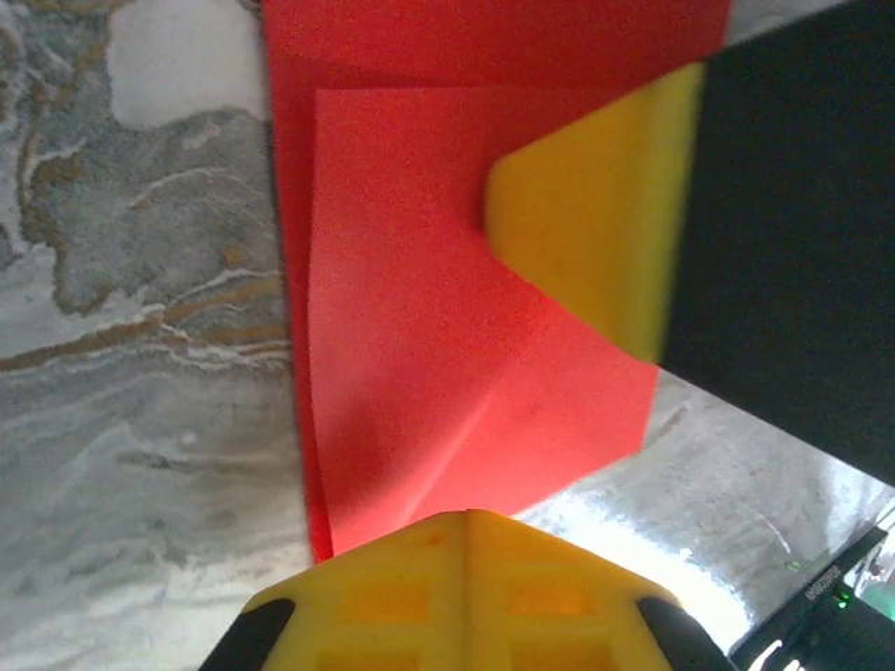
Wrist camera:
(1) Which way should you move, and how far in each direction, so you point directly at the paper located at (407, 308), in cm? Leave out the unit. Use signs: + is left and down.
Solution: [1.0, -3.5]
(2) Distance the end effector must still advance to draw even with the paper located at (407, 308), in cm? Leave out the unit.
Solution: 1.8
